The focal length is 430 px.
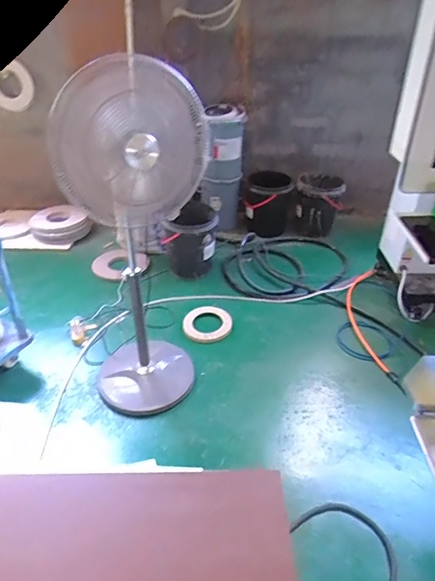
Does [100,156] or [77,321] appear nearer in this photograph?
[100,156]

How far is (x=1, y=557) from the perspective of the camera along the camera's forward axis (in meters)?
0.593

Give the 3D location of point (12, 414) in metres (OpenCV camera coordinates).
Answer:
(-0.831, 0.503, 1.763)

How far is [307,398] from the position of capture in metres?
2.037

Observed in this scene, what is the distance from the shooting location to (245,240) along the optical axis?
291.1 cm

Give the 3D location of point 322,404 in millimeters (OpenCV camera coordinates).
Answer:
(486, 527, 2002)

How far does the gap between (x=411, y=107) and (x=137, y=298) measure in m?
1.246

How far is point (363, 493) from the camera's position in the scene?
63.72 inches

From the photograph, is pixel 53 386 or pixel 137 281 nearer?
pixel 137 281

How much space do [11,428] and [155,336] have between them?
0.777 metres

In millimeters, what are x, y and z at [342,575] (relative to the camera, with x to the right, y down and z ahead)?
(411, 934, 1424)

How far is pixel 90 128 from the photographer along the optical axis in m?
1.293

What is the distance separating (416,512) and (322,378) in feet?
2.351

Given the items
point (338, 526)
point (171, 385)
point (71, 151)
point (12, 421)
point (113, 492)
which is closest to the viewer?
point (113, 492)

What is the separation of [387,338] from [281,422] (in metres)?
0.890

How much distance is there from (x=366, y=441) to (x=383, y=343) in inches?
27.36

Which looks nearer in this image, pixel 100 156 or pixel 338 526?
pixel 100 156

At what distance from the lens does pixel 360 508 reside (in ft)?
5.201

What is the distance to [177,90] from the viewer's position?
1.388 m

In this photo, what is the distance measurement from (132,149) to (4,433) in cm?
121.4

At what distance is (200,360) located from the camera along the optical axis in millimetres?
2150

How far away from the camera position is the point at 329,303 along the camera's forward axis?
107.10 inches

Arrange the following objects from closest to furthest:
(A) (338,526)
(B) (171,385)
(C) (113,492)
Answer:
(C) (113,492)
(A) (338,526)
(B) (171,385)
